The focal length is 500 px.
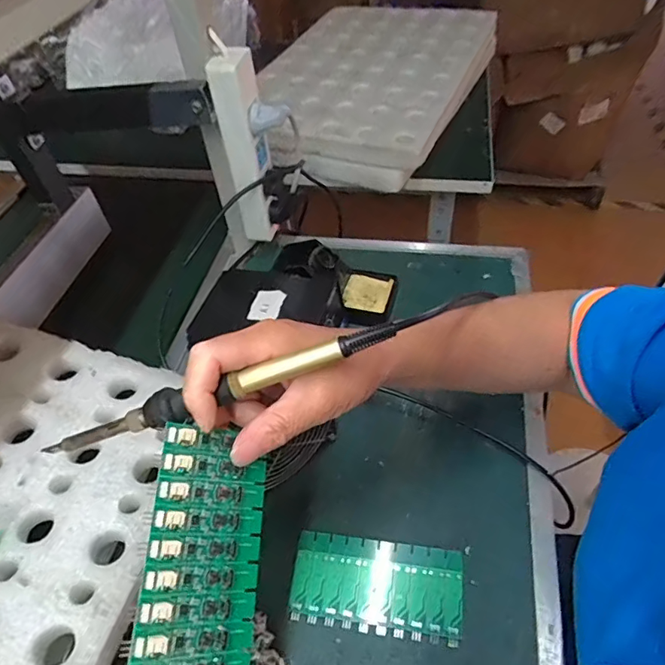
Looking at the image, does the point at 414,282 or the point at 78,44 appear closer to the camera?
the point at 414,282

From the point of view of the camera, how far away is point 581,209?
1957 millimetres

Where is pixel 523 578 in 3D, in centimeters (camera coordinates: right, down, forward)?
(16.0, 20.5, 41.4)

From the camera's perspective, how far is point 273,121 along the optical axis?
564mm

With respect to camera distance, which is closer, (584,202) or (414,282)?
(414,282)

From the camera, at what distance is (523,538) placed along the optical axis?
43.4 centimetres

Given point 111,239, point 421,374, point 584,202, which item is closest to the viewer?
point 421,374

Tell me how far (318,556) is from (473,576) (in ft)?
0.435

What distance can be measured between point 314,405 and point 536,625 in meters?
0.282

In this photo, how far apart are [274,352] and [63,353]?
0.326 m

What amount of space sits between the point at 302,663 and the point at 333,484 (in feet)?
0.481

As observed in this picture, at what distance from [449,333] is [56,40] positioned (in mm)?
1159

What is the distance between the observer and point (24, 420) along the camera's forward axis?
451mm

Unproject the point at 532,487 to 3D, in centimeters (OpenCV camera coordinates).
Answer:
(18.5, 14.3, 45.9)

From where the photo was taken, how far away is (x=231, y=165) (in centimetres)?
58.3

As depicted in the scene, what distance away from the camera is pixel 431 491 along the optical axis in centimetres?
46.9

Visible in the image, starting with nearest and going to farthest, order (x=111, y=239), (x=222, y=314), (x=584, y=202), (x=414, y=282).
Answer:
(x=222, y=314) → (x=414, y=282) → (x=111, y=239) → (x=584, y=202)

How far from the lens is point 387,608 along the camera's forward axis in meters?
0.401

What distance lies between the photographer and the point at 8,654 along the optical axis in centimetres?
33.8

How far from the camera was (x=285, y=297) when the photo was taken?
20.51 inches

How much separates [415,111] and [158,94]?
42.8 centimetres

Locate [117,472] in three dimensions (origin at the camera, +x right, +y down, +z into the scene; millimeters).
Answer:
(-186, 121, 428)

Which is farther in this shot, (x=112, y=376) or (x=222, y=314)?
(x=222, y=314)
